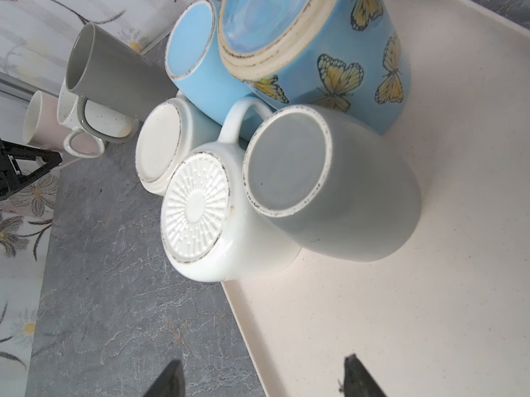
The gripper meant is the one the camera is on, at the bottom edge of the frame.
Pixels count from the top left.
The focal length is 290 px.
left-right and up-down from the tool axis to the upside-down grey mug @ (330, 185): right: 30 millimetres, then up: 42 millimetres
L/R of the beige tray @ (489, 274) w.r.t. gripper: right
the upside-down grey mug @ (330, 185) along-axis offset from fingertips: 53 millimetres
